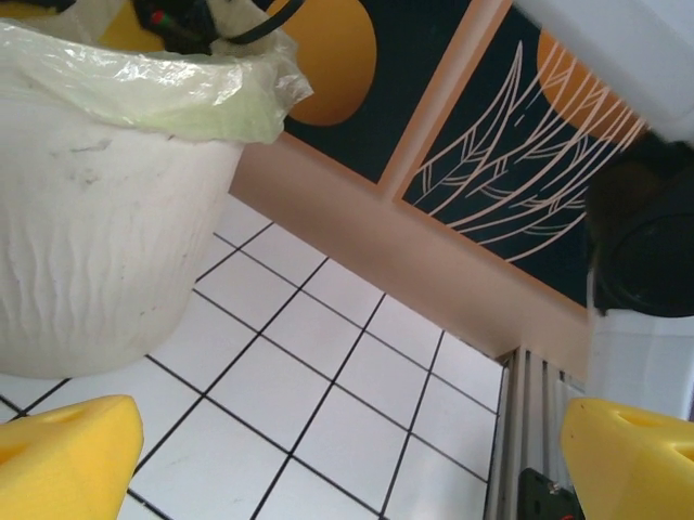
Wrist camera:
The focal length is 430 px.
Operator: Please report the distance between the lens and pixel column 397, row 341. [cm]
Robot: 56.7 centimetres
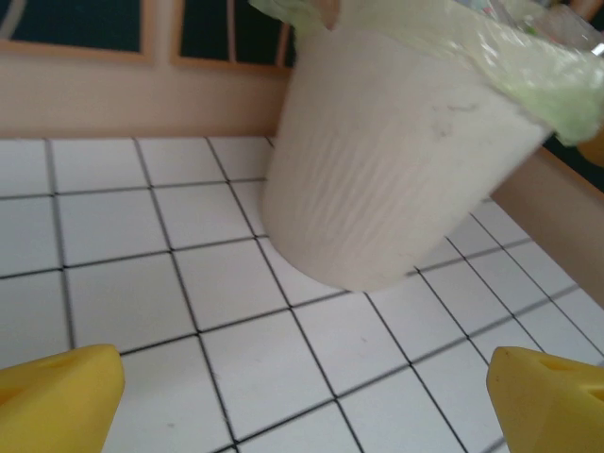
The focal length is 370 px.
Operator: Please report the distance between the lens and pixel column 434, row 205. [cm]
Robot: 33.6 centimetres
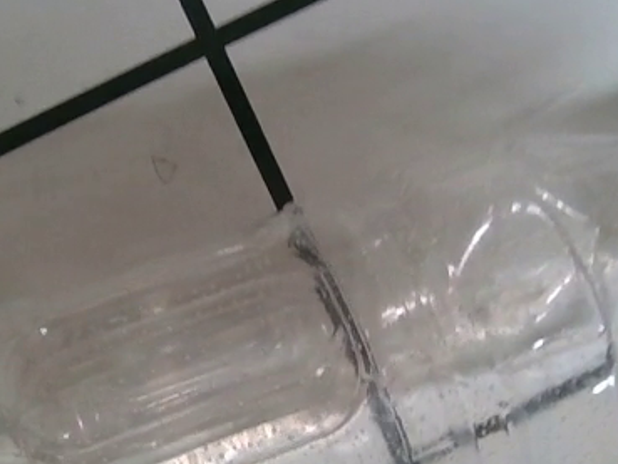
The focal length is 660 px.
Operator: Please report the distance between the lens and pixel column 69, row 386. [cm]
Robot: 12.0 centimetres
